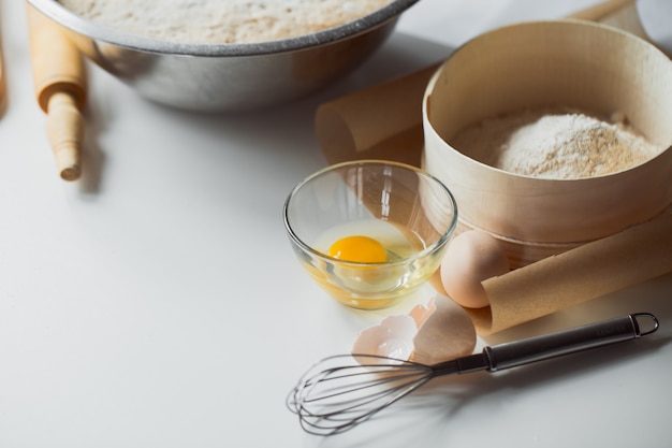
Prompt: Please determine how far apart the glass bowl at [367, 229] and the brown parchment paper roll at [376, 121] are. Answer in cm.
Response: 10.1 cm.

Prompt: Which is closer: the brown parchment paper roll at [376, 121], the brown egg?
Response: The brown egg.

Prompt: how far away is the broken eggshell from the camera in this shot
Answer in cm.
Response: 82.3 cm.

